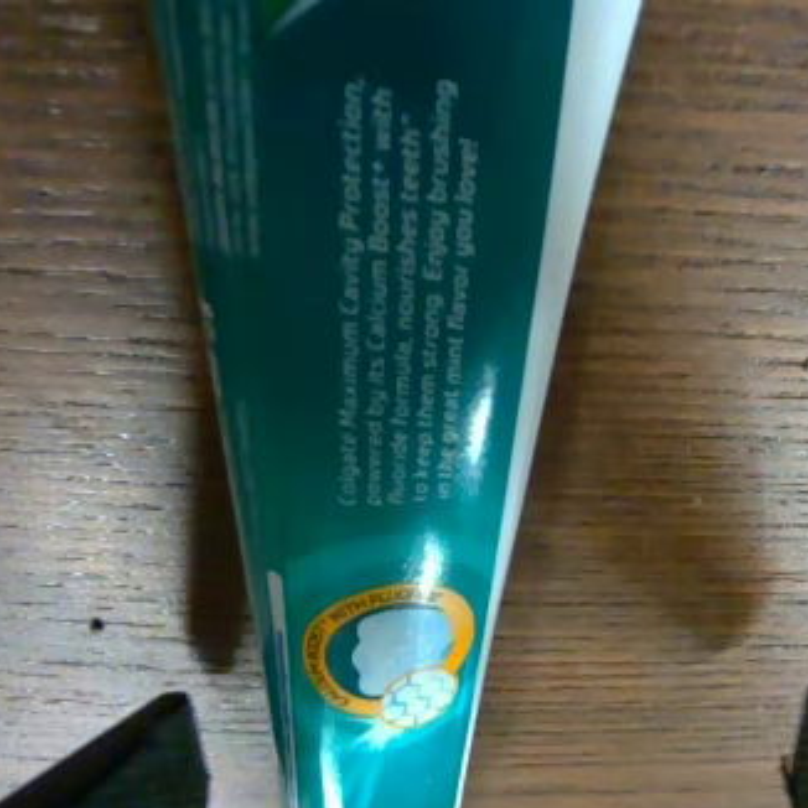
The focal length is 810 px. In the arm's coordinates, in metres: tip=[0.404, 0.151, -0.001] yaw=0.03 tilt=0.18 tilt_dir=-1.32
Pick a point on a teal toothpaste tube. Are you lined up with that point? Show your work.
Teal toothpaste tube: at (390, 122)
Where the gripper would land: (494, 675)
Gap right in the image ≈ -0.007 m
Gap up in the image ≈ 0.072 m
Image right, in the arm's axes = (cos(yaw), sin(yaw)) = (cos(0.03), sin(0.03)) = (1.000, 0.030)
Image up, in the arm's axes = (-sin(yaw), cos(yaw)) = (-0.030, 1.000)
Move = gap right * image right + gap up * image up = -0.007 * (1.000, 0.030) + 0.072 * (-0.030, 1.000) = (-0.009, 0.072) m
Target = tip + move = (0.404, 0.151) + (-0.009, 0.072) = (0.395, 0.223) m
Distance to move = sqrt((-0.009)^2 + 0.072^2) = 0.073 m
Lined up (within 0.02 m)? 0.073 >= 0.02, so no
